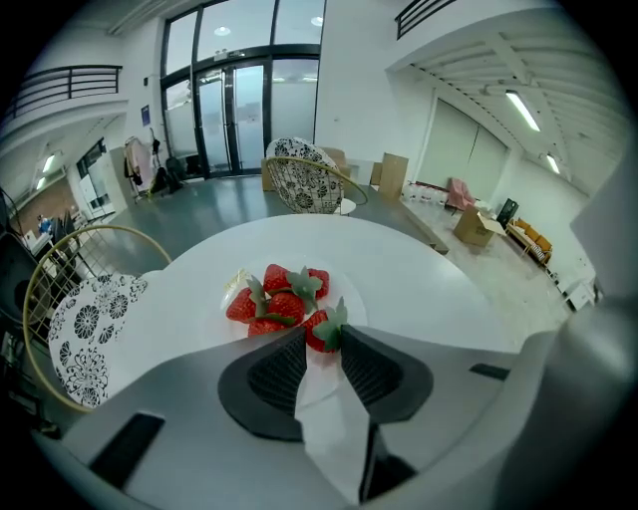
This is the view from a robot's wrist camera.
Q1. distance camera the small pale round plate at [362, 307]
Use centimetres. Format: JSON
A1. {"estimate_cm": 17.3}

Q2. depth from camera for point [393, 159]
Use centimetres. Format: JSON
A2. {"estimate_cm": 252.5}

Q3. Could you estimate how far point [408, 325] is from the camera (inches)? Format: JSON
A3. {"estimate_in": 5.9}

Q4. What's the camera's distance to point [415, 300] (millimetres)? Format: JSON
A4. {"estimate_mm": 172}

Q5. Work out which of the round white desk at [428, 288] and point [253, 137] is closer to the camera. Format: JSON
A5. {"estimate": "round white desk at [428, 288]"}

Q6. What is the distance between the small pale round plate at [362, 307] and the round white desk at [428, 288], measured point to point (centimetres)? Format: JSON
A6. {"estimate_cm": 10.1}

